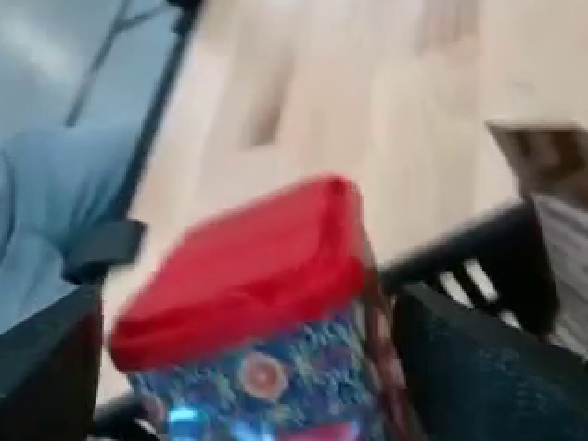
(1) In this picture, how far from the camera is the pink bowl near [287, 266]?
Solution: Not in frame
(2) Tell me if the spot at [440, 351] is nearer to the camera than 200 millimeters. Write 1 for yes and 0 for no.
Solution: 1
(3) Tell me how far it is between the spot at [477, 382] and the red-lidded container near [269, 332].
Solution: About 30 millimeters
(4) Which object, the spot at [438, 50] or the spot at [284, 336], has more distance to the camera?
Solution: The spot at [438, 50]
